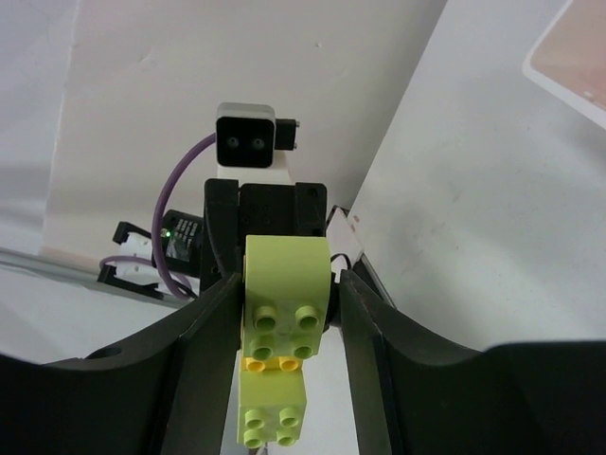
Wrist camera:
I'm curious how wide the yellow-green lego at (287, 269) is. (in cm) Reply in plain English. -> Probably around 3.2 centimeters.
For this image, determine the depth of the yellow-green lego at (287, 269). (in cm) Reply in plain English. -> The camera is 13.7 centimeters from the yellow-green lego at (287, 269).
